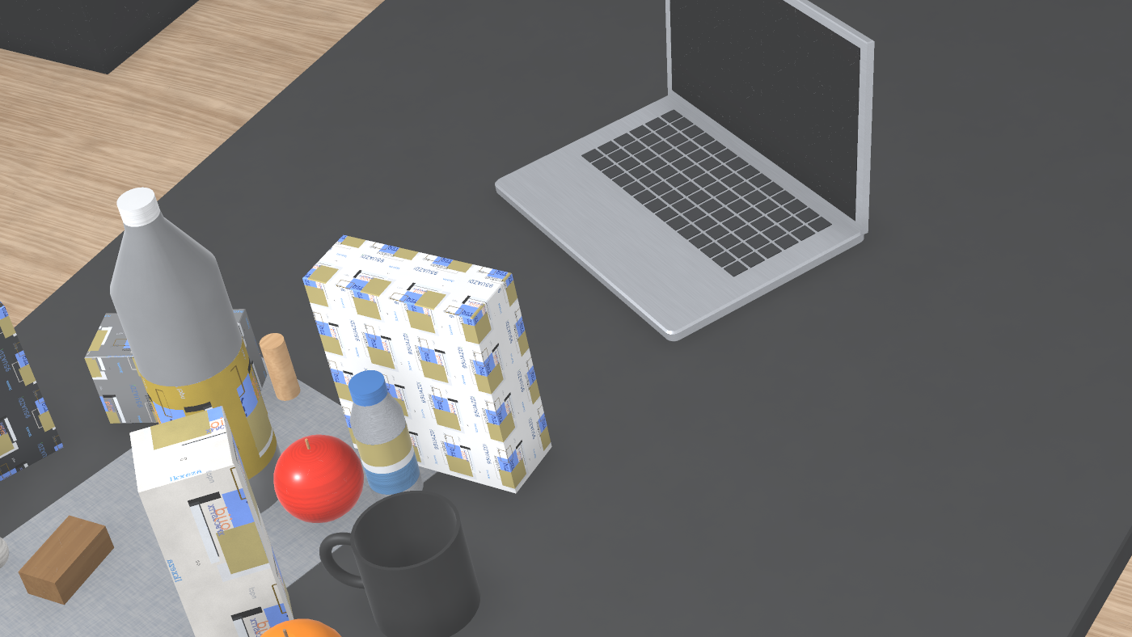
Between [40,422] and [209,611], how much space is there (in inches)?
14.14

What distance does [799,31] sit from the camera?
2007mm

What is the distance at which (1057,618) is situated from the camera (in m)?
1.655

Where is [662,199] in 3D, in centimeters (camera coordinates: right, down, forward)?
(9.2, -11.4, 212.3)

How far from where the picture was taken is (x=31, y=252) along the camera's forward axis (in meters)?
3.415

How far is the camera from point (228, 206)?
225.8 cm

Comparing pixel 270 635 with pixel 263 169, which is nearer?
pixel 270 635

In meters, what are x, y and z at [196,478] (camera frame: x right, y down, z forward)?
(-0.270, 0.117, 1.624)

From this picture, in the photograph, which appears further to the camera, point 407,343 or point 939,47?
point 939,47

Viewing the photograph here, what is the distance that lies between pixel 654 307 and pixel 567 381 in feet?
0.361

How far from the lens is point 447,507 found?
174.3cm

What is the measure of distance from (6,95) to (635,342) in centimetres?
211.5

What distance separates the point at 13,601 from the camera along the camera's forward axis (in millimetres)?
1857

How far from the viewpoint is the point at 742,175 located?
212.9 cm

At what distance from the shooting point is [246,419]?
183.7 cm

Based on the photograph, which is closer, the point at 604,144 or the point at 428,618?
the point at 428,618

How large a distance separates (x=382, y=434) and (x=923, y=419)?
17.60 inches

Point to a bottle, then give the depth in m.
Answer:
(382, 437), 1.819 m
